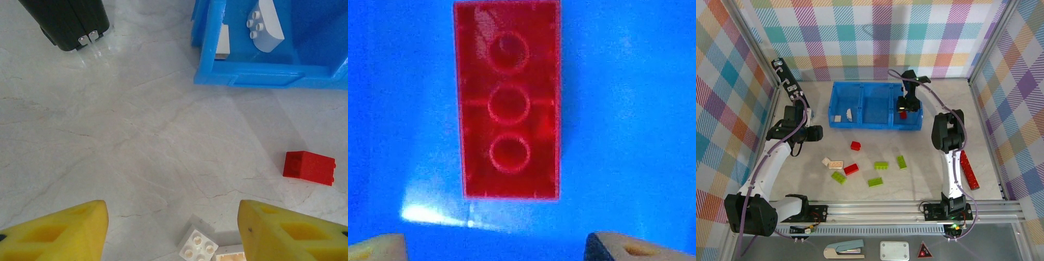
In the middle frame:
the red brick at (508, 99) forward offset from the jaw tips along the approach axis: 5 centimetres
